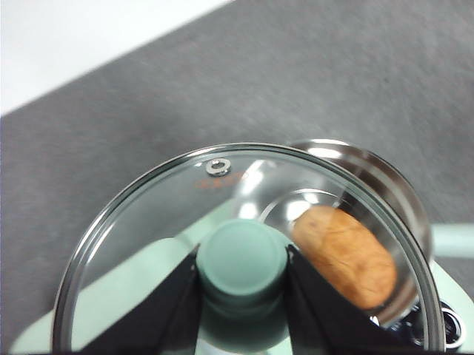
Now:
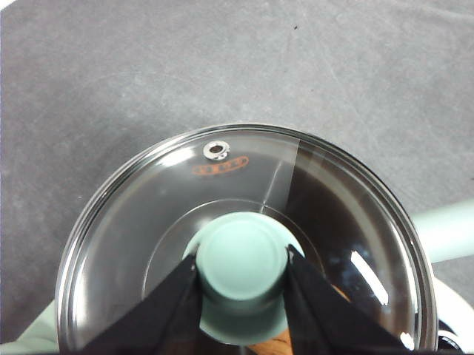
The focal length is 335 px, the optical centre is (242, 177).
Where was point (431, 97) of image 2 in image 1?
out of view
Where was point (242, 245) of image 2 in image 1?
moved
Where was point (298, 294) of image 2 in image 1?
on the gripper
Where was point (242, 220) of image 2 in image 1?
moved
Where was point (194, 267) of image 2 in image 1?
on the gripper
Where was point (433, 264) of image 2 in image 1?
[457, 280]
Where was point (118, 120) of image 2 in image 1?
[239, 122]
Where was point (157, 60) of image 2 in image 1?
[274, 84]
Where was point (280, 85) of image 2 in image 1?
[363, 121]
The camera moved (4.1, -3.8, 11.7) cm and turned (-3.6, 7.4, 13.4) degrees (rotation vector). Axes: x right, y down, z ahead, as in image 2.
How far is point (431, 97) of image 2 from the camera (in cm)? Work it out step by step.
Same point in image 1: out of view, so can't triangulate
Depth ≈ 36.7 cm
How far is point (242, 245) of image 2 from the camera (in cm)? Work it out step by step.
Same point in image 1: it moved, so can't triangulate
Depth ≈ 11.1 cm
